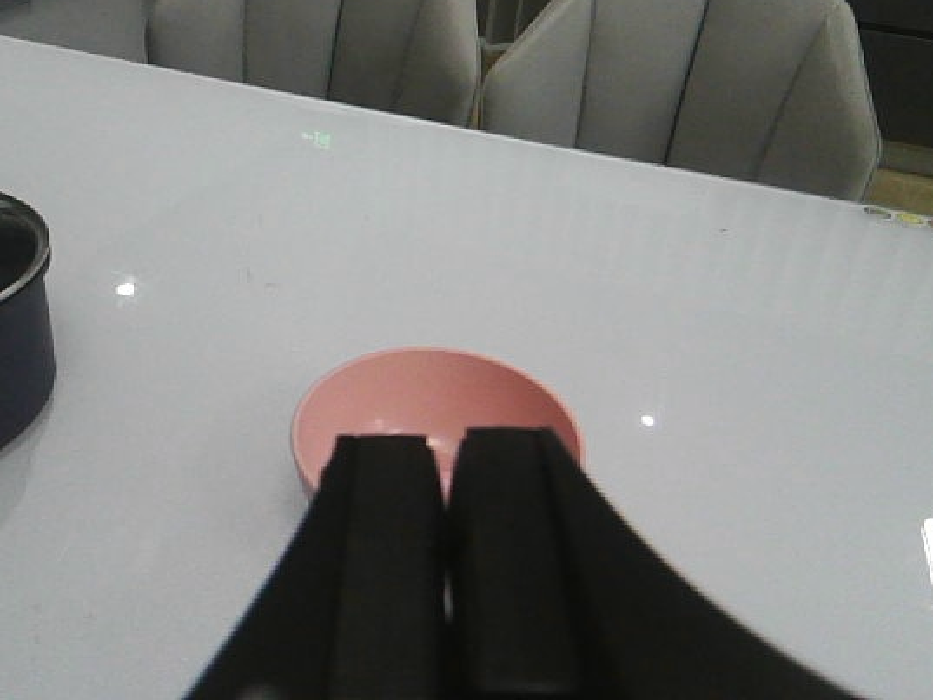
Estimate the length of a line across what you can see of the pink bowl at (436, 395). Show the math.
True size ≈ 13.3 cm
Edges: (294, 418), (572, 418)
Apparent size = 572 - 294 = 278 px
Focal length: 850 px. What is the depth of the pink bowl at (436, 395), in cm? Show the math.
Depth = focal length * true size / apparent size = 850 * 13.3 / 278 = 40.7 cm
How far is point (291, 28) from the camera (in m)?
1.25
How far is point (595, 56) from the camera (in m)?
1.13
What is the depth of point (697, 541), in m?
0.43
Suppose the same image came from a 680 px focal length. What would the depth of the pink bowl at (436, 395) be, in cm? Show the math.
Depth = focal length * true size / apparent size = 680 * 13.3 / 278 = 32.5 cm
